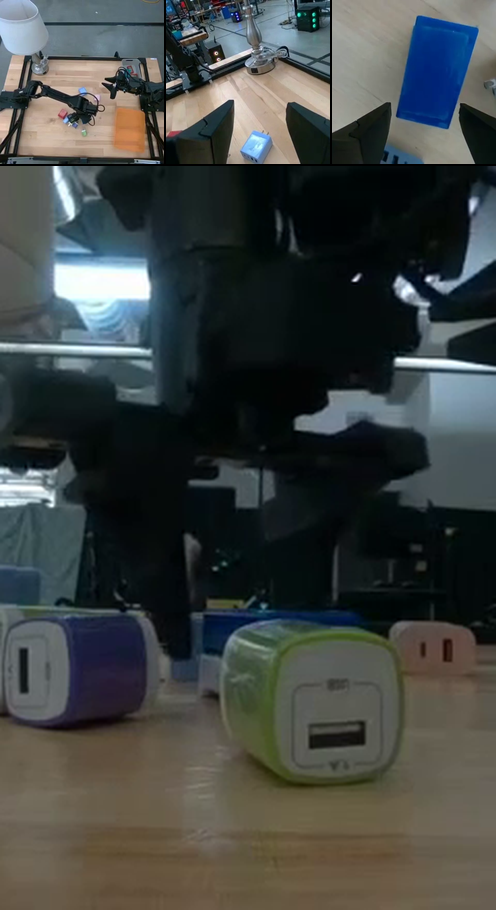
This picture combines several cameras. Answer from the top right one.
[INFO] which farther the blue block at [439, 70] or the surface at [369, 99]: the surface at [369, 99]
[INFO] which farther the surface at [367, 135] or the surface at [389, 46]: the surface at [389, 46]
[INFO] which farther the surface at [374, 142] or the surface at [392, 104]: the surface at [392, 104]
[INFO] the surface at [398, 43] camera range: 11.3 cm
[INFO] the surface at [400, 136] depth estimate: 13.0 cm
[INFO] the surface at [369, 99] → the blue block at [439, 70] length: 6.8 cm
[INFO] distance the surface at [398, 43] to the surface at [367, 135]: 7.3 cm
